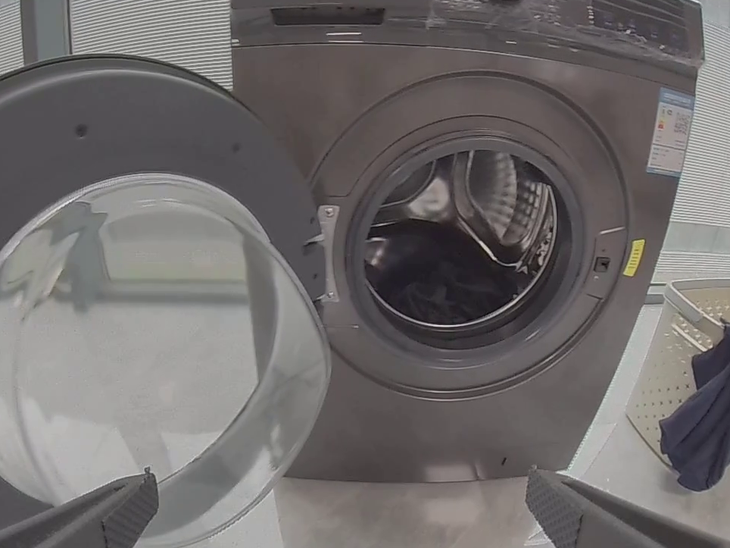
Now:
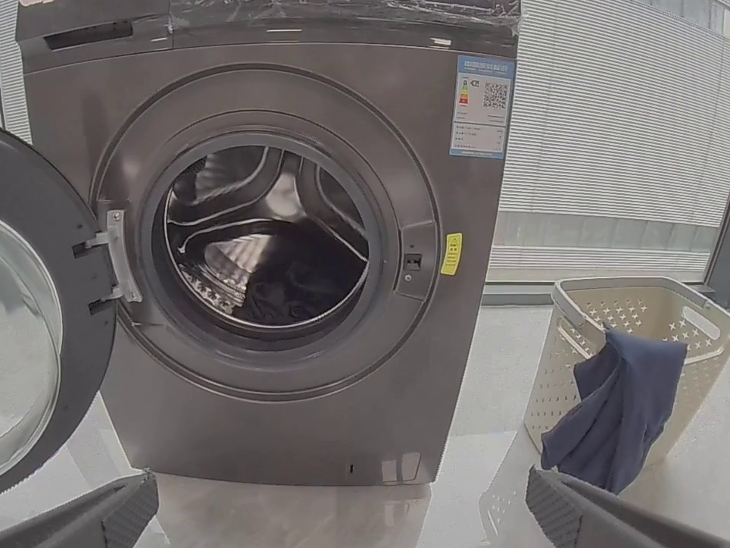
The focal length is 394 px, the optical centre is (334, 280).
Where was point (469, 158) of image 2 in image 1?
[658, 176]
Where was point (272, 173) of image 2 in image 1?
[425, 176]
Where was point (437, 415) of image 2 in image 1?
[588, 405]
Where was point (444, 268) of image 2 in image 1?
[626, 270]
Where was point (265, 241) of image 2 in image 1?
[410, 241]
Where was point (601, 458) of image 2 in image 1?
[714, 439]
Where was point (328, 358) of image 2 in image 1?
[512, 354]
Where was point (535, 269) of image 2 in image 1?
hidden
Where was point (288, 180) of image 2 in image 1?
[439, 183]
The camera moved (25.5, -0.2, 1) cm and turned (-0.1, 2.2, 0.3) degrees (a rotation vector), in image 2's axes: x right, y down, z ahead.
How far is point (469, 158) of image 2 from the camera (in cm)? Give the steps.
In image 1: (658, 176)
Lens distortion: too large to triangulate
Depth by eye ~ 42.4 cm
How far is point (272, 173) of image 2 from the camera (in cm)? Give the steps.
In image 1: (425, 176)
Lens distortion: small
Without the rotation = (425, 176) rotated by (0.1, -2.2, -0.3) degrees = (409, 176)
Parallax in x = 409 - 272 = 137 px
Pixels from centre = 409 - 334 = 75 px
Depth = (focal length * move right - pixels from centre * move ahead) / parallax = (394 * 25.5 - 75 * 1) / 137 = (10047 - 75) / 137 = 9972 / 137 = 72.8 cm
